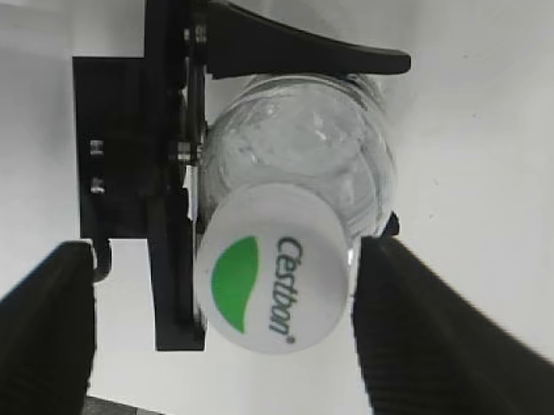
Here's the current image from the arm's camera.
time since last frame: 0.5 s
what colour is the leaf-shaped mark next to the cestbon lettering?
the leaf-shaped mark is green.
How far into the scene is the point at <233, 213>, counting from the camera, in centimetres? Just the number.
13.5
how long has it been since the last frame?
0.5 s
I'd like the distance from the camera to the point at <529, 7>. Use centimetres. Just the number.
27.2
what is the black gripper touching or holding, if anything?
a clear bottle
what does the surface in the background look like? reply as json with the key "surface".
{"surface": "plain, pale whitish-grey"}
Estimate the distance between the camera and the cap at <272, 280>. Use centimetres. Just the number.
13.1
